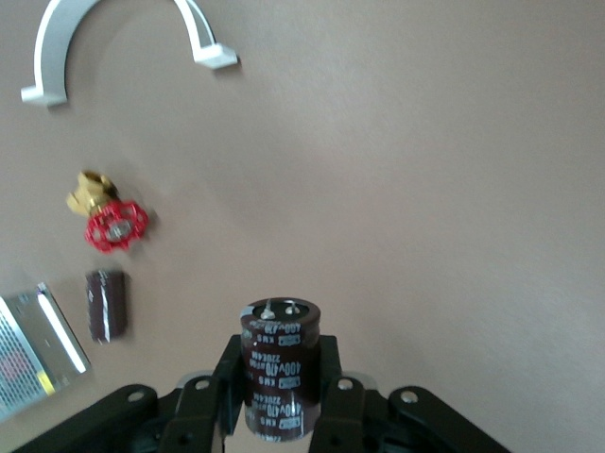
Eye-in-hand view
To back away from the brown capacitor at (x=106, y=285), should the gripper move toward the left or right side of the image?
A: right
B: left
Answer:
A
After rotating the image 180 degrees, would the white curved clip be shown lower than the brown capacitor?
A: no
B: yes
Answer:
B
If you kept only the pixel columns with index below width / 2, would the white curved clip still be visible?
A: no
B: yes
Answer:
B
